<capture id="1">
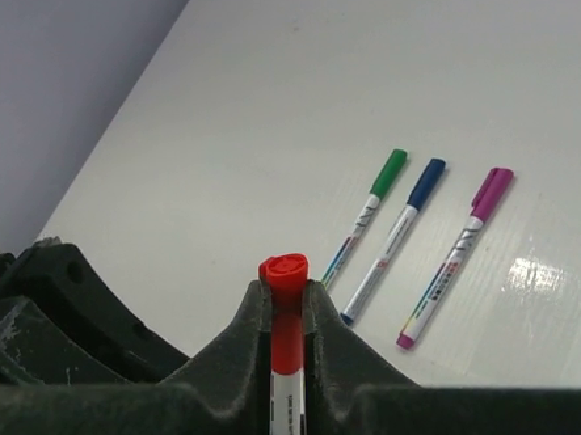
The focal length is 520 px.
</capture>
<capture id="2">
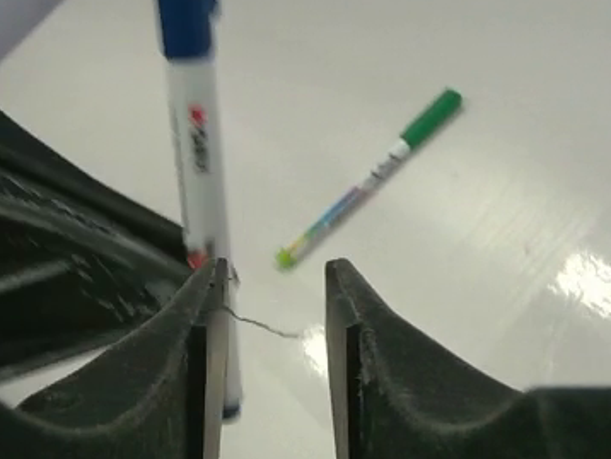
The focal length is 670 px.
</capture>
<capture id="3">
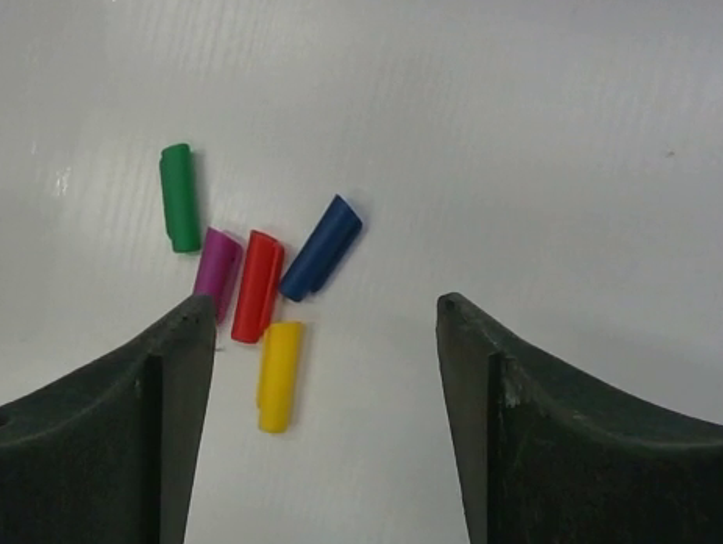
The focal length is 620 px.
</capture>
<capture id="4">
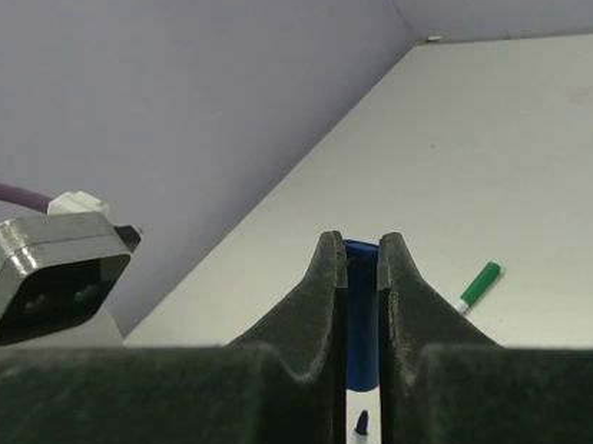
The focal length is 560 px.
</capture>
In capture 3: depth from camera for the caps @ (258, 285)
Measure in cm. The camera is 22.7 cm from the caps @ (258, 285).
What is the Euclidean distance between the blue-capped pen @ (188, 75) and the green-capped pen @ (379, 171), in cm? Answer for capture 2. Approximately 25.8 cm.
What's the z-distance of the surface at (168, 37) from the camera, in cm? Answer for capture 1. 71.0 cm.
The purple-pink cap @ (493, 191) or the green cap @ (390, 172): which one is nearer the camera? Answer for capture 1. The nearer one is the purple-pink cap.
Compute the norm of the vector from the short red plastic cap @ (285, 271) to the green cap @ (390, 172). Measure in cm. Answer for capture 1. My estimate is 27.6 cm.
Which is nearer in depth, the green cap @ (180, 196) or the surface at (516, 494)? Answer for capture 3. The surface at (516, 494) is closest.
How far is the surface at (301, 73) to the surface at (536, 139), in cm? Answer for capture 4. About 41.0 cm.
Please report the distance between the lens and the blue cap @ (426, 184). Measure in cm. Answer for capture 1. About 37.7 cm.
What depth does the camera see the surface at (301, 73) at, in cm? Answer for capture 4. I'd estimate 85.2 cm.
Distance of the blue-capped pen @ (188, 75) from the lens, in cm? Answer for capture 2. Looks like 13.4 cm.
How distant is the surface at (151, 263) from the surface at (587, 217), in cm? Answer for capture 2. About 24.9 cm, straight-line.
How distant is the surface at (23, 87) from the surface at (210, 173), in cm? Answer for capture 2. About 52.0 cm, straight-line.
